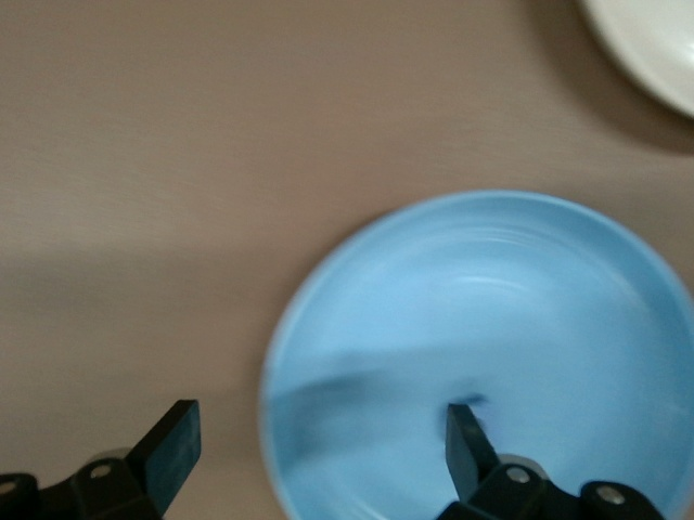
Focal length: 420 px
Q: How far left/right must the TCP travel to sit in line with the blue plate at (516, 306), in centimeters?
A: 9.0 cm right, roughly.
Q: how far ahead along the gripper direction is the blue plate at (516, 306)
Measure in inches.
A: About 1.6 in, forward only.
